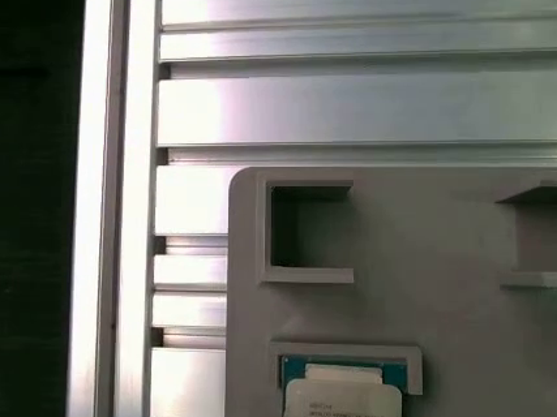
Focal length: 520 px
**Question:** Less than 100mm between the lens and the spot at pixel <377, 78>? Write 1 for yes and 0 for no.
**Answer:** 0

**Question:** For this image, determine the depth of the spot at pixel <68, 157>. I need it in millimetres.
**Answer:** 1029mm

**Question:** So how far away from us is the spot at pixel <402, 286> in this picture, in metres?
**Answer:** 0.223m

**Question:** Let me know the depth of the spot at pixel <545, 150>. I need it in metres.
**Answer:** 0.234m

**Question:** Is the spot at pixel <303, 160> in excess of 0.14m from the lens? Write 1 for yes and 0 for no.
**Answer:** 1

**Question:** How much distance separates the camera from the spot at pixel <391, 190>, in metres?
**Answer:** 0.224m

